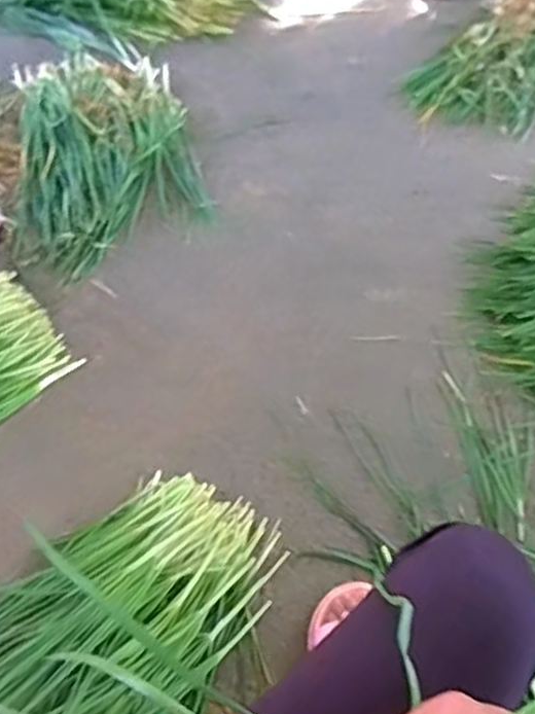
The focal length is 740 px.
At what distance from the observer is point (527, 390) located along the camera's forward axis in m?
1.011

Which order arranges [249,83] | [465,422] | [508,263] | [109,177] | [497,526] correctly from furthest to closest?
1. [249,83]
2. [109,177]
3. [508,263]
4. [465,422]
5. [497,526]

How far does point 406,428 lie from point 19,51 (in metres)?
1.215

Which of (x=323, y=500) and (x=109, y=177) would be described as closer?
(x=323, y=500)

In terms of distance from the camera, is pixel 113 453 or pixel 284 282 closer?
pixel 113 453

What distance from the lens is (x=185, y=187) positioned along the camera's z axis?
1.295m

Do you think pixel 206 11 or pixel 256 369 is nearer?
pixel 256 369

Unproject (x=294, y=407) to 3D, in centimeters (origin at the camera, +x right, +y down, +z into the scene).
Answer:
(3.9, 7.1, 102.7)

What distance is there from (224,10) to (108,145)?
50.3 cm

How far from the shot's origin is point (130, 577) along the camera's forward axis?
0.814 meters

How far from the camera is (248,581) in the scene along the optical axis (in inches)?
34.58

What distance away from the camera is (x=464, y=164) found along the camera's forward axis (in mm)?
1312

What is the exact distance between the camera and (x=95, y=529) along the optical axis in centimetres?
93.7

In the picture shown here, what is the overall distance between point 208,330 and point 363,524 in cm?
38.0

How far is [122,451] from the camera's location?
101.8cm

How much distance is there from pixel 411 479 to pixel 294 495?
6.04 inches

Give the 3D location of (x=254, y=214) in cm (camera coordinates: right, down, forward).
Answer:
(-2.0, -23.7, 124.9)

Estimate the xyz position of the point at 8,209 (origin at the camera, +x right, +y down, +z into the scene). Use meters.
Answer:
(-0.438, -0.249, 1.296)

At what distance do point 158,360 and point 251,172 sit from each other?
0.416m

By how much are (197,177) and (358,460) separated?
2.019 ft

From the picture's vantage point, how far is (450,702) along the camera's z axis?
361mm

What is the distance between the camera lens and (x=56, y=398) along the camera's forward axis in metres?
1.072

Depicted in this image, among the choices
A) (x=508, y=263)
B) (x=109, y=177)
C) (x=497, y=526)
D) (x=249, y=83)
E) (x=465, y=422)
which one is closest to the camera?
(x=497, y=526)
